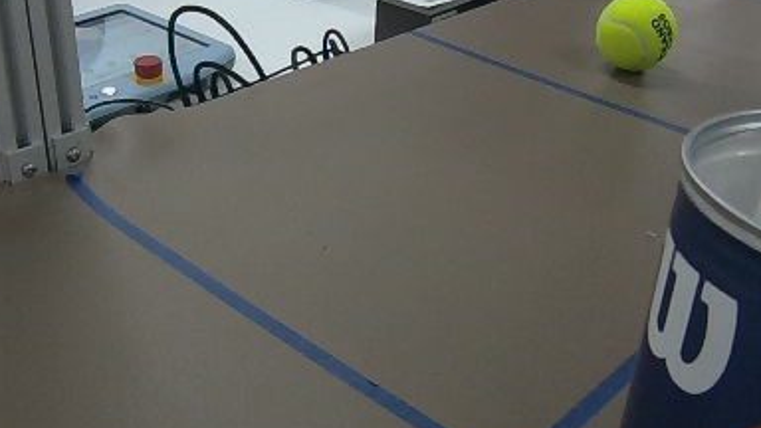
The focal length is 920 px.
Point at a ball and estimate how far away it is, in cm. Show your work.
Pixel: (637, 28)
Edge pixels: (597, 31), (676, 31)
Size in pixels = 676 - 597 = 79 px
Real size: about 6.6 cm
Depth = focal length * real size / size in pixels = 920 * 6.6 / 79 = 76.9 cm
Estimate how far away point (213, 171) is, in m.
0.631
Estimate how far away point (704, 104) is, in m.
0.765
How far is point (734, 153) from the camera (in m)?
0.231
